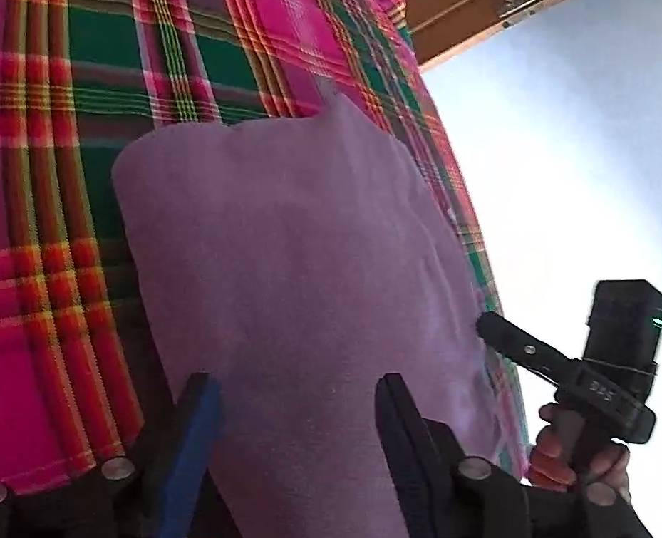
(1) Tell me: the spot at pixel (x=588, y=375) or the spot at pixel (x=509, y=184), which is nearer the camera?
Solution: The spot at pixel (x=588, y=375) is the nearer one.
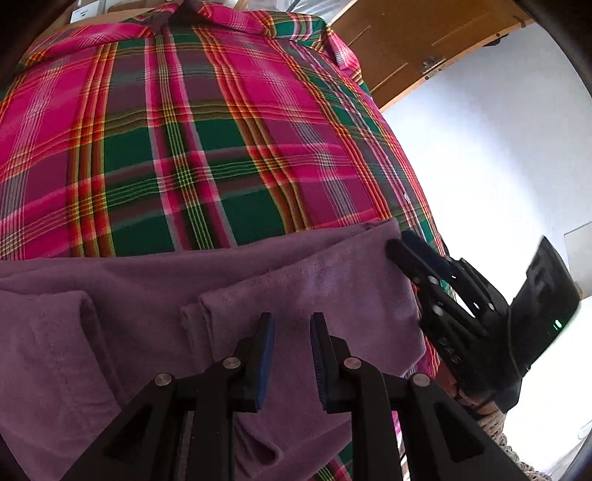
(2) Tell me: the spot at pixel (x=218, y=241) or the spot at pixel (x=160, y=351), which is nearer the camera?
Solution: The spot at pixel (x=160, y=351) is the nearer one.
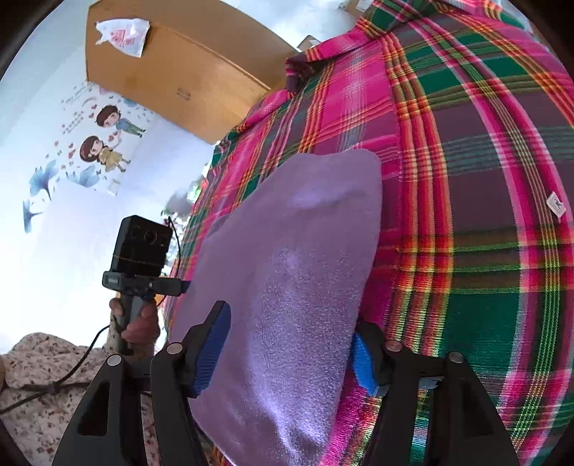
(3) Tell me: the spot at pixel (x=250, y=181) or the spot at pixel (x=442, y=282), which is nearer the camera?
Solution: The spot at pixel (x=442, y=282) is the nearer one.
